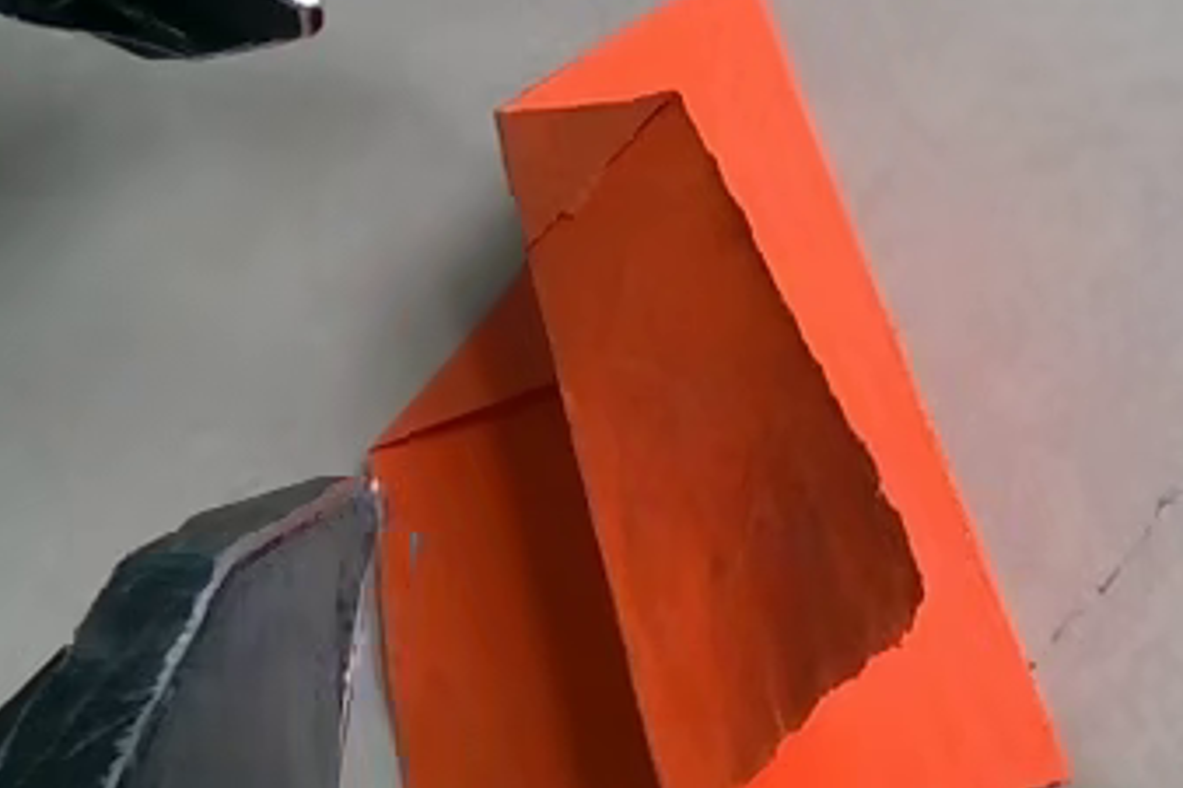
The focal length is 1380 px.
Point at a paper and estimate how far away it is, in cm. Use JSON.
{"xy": [701, 646], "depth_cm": 14.2}
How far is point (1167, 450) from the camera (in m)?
0.171
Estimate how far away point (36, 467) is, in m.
0.240
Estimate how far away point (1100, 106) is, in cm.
21.0
